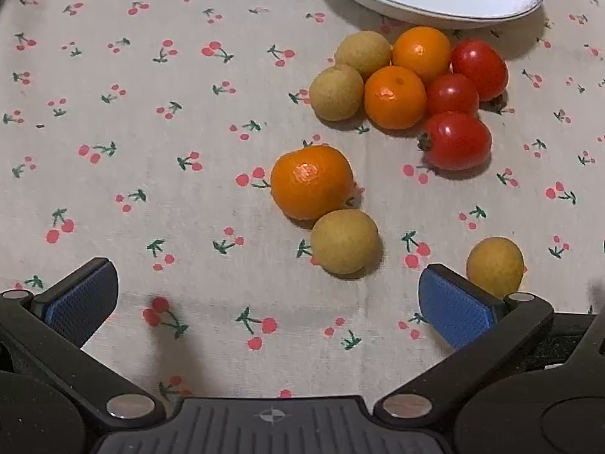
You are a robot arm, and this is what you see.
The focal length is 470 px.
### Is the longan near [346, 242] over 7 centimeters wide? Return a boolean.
false

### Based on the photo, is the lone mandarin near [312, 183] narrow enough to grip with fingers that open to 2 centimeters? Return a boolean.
false

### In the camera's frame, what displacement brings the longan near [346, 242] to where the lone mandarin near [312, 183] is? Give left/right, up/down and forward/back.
left by 1.3 centimeters; up by 2.3 centimeters; forward by 0.8 centimeters

